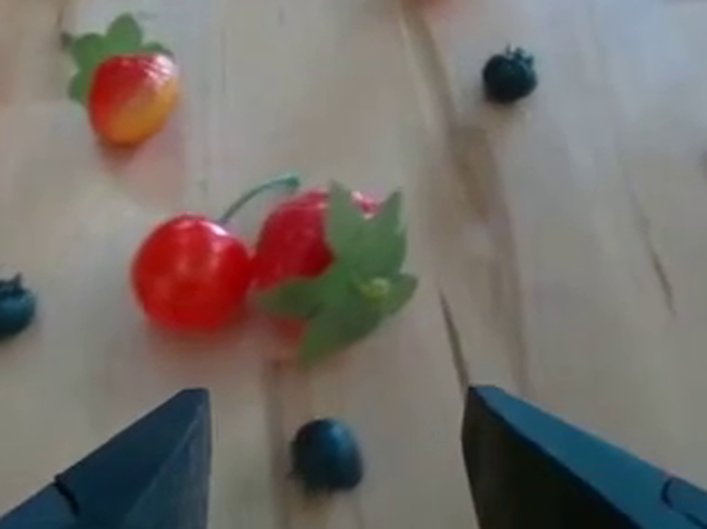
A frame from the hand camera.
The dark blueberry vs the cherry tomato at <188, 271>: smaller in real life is the dark blueberry.
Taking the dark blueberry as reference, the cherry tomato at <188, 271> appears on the left side in the photo.
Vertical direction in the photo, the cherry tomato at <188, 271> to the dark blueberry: down.
